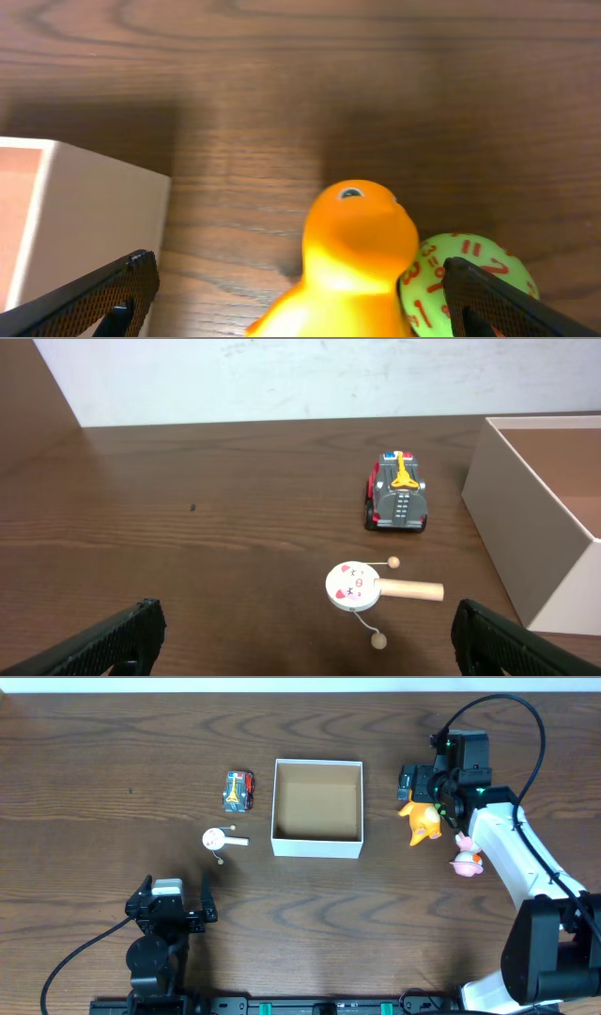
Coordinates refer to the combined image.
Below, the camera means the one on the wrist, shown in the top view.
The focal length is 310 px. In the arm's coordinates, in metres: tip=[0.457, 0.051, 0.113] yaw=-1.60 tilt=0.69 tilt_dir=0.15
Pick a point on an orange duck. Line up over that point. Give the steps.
Orange duck: at (352, 253)
Where the gripper would land: (316, 265)
Gap right in the image ≈ 0.019 m
Gap up in the image ≈ 0.007 m
Image right, in the arm's axes = (cos(yaw), sin(yaw)) = (cos(-1.60), sin(-1.60)) = (-0.029, -1.000)
Image up, in the arm's axes = (-sin(yaw), cos(yaw)) = (1.000, -0.029)
Move = gap right * image right + gap up * image up = 0.019 * (-0.029, -1.000) + 0.007 * (1.000, -0.029) = (0.006, -0.019) m
Goal = tip + move = (0.457, 0.051) + (0.006, -0.019) = (0.463, 0.032) m
Length of the move = sqrt(0.006^2 + (-0.019)^2) = 0.01992 m
Lined up already (within 0.02 m)? 0.01992 < 0.02, so yes
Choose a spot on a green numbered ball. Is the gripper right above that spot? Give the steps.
Green numbered ball: at (458, 245)
Where the gripper would land: (316, 265)
Gap right in the image ≈ 0.072 m
Gap up in the image ≈ 0.010 m
Image right, in the arm's axes = (cos(yaw), sin(yaw)) = (cos(-1.60), sin(-1.60)) = (-0.029, -1.000)
Image up, in the arm's axes = (-sin(yaw), cos(yaw)) = (1.000, -0.029)
Move = gap right * image right + gap up * image up = 0.072 * (-0.029, -1.000) + 0.010 * (1.000, -0.029) = (0.008, -0.072) m
Goal = tip + move = (0.457, 0.051) + (0.008, -0.072) = (0.465, -0.021) m
Length of the move = sqrt(0.008^2 + (-0.072)^2) = 0.072 m
Lined up (within 0.02 m)? 0.072 >= 0.02, so no
